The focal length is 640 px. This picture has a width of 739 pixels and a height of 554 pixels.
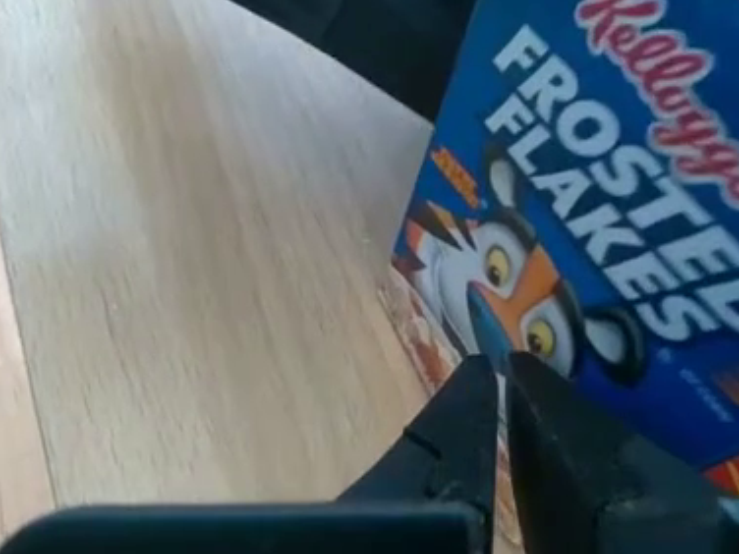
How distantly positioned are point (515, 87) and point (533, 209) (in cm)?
1.8

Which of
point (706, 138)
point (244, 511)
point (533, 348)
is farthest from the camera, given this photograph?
point (533, 348)

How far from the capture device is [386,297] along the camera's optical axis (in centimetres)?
17.0

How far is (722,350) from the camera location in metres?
0.071

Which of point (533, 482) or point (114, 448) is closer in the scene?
point (533, 482)

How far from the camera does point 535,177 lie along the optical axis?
3.62 inches

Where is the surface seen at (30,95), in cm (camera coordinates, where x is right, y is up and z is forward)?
(-9.4, 5.1, 19.0)

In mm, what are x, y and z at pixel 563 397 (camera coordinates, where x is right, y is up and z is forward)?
(26, -16, 82)

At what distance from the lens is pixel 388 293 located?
0.167 m

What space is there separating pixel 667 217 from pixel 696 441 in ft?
0.102

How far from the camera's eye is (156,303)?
0.539ft

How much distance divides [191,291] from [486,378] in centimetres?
9.9

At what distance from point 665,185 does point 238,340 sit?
11.6 cm

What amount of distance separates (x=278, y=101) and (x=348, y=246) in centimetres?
5.6

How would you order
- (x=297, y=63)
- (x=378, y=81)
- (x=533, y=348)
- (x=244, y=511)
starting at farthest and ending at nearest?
(x=297, y=63) > (x=378, y=81) > (x=533, y=348) > (x=244, y=511)

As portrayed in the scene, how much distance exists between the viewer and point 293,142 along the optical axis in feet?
0.643

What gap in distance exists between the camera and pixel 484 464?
0.065 meters

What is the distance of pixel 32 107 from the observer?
7.41 inches

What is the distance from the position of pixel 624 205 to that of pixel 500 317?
43 millimetres

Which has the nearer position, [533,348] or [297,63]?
[533,348]

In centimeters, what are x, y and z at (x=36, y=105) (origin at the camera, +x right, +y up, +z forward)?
(-9.2, 4.8, 18.9)

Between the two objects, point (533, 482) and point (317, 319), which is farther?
point (317, 319)

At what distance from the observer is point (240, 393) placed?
15.6 centimetres
